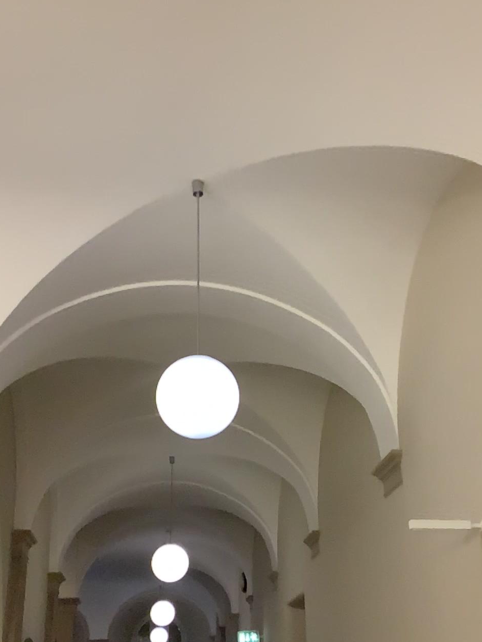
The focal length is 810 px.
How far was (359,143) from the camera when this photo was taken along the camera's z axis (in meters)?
4.77

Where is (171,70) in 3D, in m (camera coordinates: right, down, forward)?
(-0.37, -1.35, 4.51)

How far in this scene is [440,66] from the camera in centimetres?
397

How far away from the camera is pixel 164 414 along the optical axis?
4.74m

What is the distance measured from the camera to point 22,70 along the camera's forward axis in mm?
4482

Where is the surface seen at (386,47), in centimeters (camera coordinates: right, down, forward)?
(72, -134, 407)

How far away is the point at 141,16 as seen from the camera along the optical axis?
417cm

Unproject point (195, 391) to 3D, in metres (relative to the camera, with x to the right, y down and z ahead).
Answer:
(-0.26, 0.40, 4.61)

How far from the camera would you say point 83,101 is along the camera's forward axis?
186 inches

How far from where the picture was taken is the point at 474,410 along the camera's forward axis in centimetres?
476

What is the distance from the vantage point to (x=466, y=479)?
15.8 feet

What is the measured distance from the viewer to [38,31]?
14.0 ft
